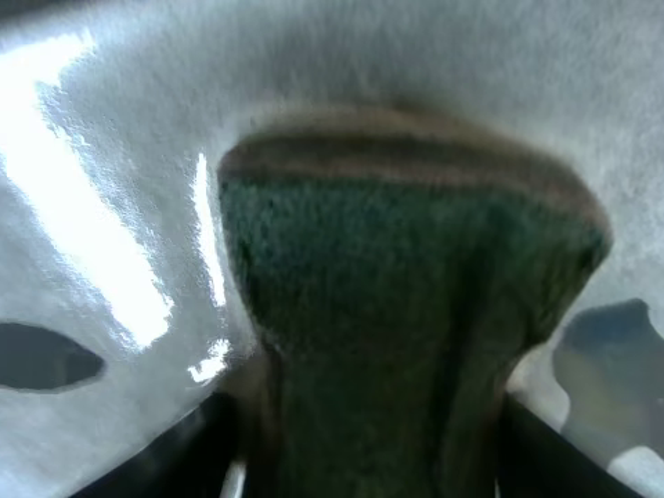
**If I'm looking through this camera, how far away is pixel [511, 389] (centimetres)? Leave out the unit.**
9.2

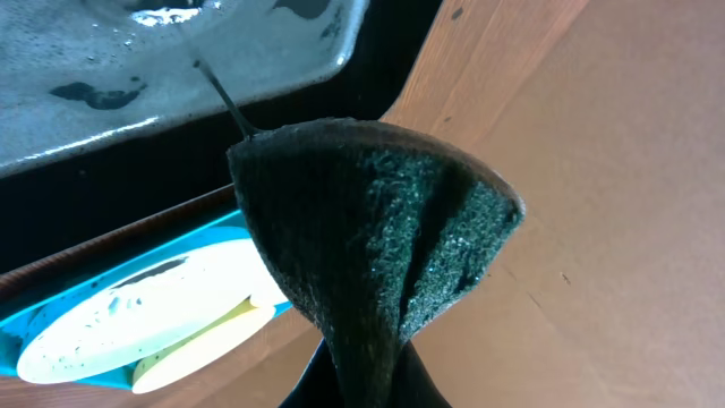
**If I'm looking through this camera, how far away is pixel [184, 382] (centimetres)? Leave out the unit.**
64.8

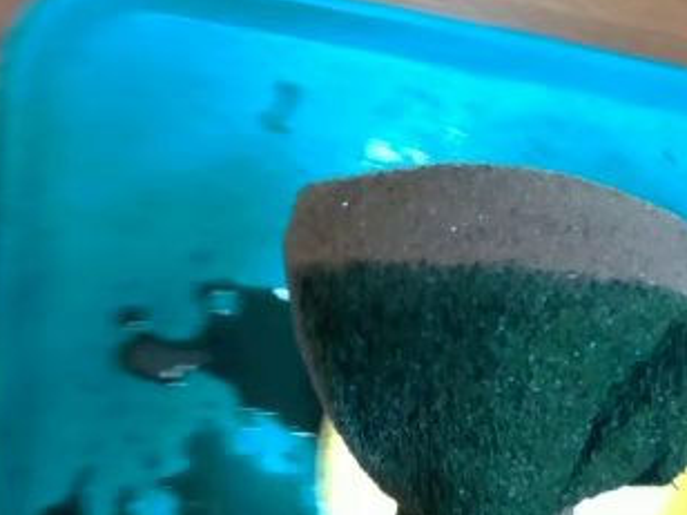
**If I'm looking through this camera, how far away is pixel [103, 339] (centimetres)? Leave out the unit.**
28.4

